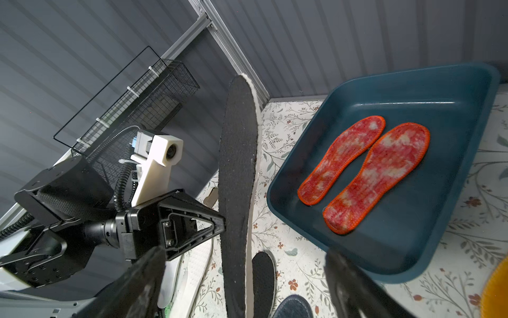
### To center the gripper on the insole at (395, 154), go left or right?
Right

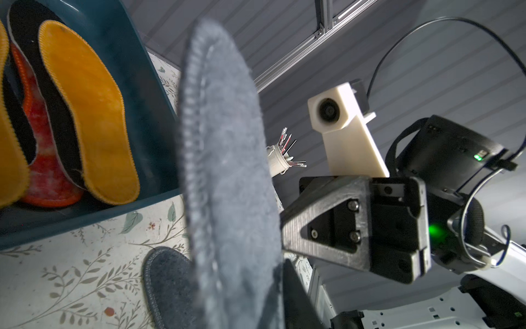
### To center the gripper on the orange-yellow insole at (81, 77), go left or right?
Left

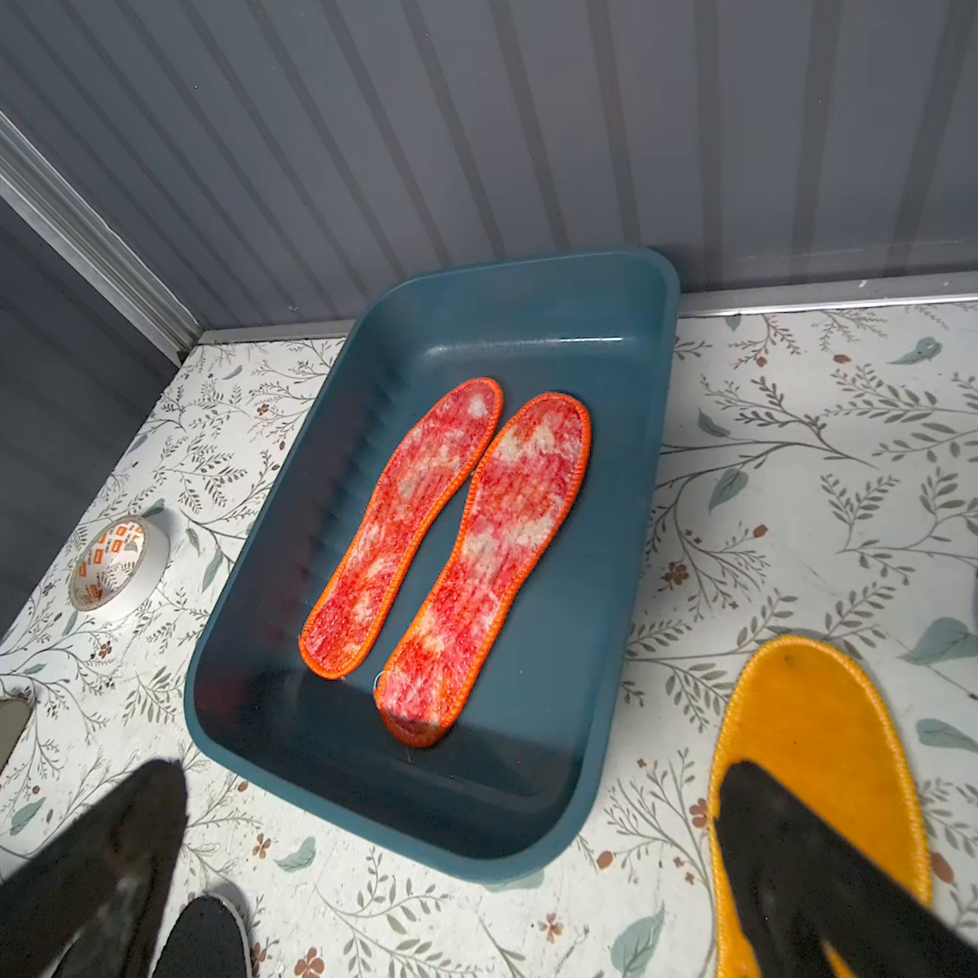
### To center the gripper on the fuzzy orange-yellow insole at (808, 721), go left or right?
Right

